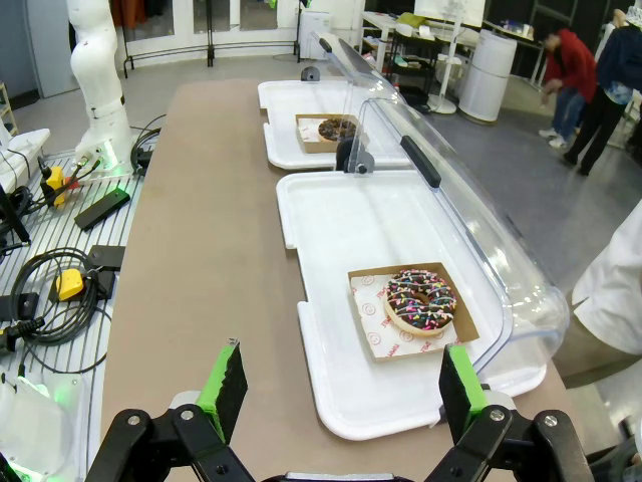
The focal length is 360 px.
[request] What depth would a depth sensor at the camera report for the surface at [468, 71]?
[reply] The surface at [468, 71] sits about 289.6 cm away.
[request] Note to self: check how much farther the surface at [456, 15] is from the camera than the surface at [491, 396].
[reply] About 215.2 cm further away.
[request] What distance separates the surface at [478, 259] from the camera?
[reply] Estimated at 29.6 cm.
